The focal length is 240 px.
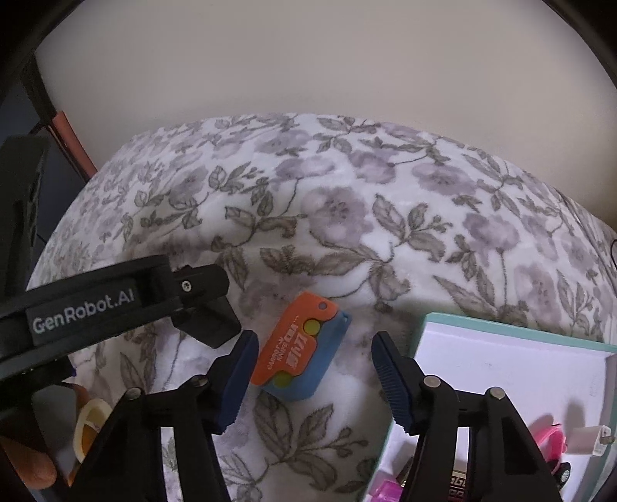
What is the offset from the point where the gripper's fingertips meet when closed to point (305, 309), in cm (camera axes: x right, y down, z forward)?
(-0.6, -1.3, 1.8)

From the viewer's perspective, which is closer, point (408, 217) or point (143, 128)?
point (408, 217)

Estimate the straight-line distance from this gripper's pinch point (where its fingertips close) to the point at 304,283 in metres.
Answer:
0.06

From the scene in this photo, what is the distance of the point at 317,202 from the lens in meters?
0.21

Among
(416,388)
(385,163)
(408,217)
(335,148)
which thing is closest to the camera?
(416,388)

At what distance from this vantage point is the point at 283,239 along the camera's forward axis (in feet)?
0.65

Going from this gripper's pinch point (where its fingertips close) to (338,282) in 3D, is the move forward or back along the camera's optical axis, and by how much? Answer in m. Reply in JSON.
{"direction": "forward", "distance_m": 0.042}

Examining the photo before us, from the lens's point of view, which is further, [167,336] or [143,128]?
[143,128]

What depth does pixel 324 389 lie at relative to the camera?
0.14 metres

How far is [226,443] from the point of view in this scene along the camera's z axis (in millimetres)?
126

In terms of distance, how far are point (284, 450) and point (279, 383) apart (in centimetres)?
5.1

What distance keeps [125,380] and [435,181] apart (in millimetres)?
367

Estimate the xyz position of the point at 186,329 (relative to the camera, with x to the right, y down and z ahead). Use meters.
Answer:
(-0.078, 0.035, 0.129)

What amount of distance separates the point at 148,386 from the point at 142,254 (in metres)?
0.14

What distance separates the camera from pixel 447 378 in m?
0.13

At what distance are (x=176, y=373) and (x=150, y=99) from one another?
2.178ft

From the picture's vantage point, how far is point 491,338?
128mm

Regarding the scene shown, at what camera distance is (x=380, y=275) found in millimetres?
162

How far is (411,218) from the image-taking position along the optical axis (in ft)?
0.64

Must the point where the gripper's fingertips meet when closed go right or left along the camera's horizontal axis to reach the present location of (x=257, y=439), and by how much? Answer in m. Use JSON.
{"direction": "left", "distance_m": 0.039}

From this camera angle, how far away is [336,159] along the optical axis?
245 mm

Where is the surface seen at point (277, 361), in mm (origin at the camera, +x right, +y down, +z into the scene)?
(-22, 53, 133)

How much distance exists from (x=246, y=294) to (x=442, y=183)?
220 millimetres

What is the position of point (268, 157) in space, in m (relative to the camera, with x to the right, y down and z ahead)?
(-0.054, -0.140, 0.264)

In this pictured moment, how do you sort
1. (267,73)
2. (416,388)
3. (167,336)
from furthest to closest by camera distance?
(267,73)
(167,336)
(416,388)

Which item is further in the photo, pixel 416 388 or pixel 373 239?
pixel 373 239
